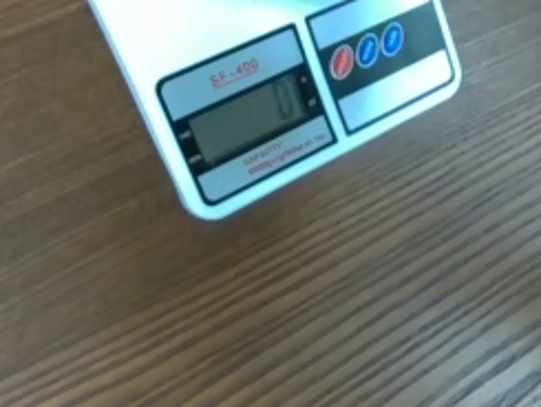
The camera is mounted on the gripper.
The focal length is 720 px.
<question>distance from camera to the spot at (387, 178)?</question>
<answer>Somewhere near 0.345 m.</answer>
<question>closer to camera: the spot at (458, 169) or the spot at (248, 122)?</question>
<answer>The spot at (248, 122) is closer.</answer>
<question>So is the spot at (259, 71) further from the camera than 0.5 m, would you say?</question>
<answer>No</answer>
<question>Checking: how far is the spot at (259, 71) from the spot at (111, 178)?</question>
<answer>They're about 0.075 m apart.</answer>
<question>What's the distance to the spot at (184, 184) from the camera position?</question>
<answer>Maybe 0.291 m.</answer>
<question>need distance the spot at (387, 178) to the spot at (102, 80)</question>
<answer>Approximately 0.140 m.</answer>
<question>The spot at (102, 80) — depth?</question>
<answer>Around 0.297 m.</answer>
